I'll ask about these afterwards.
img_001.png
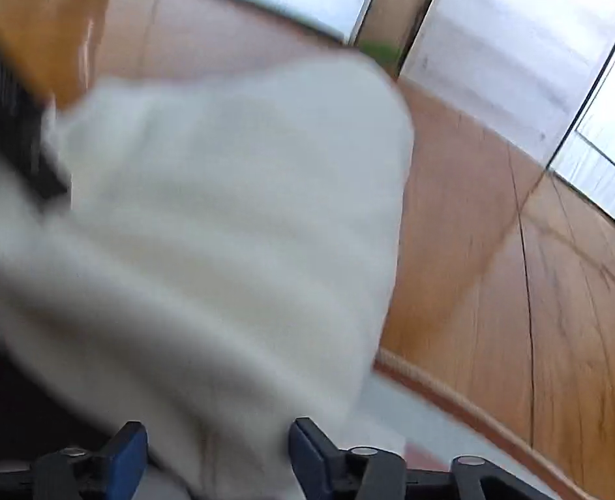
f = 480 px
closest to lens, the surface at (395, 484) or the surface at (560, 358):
surface at (395, 484)
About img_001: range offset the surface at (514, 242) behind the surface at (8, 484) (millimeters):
576
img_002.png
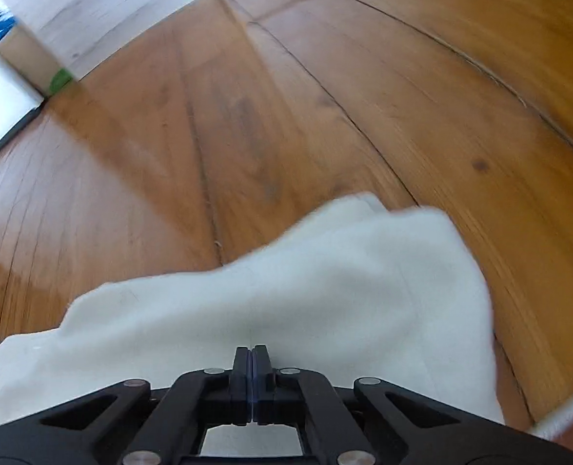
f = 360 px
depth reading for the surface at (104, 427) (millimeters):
60
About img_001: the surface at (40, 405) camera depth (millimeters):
190
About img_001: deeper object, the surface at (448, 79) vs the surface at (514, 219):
surface at (448, 79)
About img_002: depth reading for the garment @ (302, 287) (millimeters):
164
